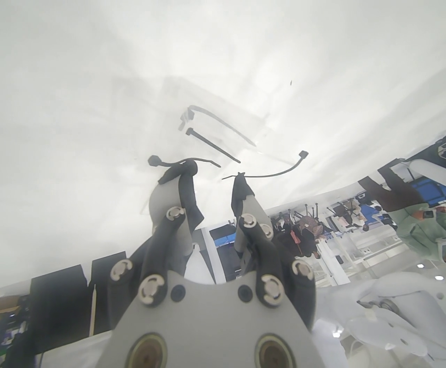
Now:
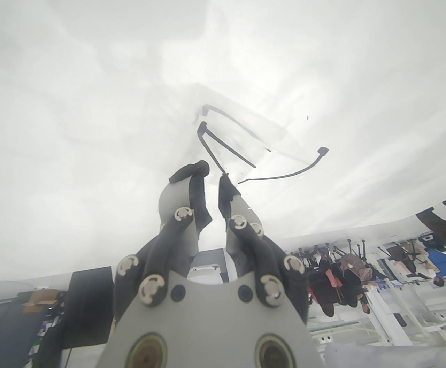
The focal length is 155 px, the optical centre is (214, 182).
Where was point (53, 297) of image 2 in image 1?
[14, 303]
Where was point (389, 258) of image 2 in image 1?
[334, 215]
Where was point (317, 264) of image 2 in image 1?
[281, 227]
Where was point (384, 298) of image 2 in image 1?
[329, 246]
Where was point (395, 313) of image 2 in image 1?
[336, 256]
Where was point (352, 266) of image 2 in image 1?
[308, 225]
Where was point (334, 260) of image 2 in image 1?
[294, 223]
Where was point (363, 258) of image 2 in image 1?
[316, 217]
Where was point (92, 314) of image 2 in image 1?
[65, 314]
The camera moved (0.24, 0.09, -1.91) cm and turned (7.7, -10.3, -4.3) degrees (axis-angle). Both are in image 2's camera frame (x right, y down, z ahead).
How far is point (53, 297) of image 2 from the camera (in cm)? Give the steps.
Match in image 1: (14, 303)
Lens distortion: small
With the camera's turn undone = (14, 303) rotated by (-7.7, 10.3, 4.3) degrees = (52, 298)
Parallax in x = 52 - 53 = -1 px, too small to triangulate
Depth by eye ~ 241.8 cm
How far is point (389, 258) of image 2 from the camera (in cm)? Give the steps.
Match in image 1: (334, 215)
Lens distortion: small
With the camera's turn undone = (334, 215) rotated by (-7.7, 10.3, 4.3) degrees = (390, 259)
Parallax in x = 390 - 389 = 1 px, too small to triangulate
Depth by eye ~ 400.4 cm
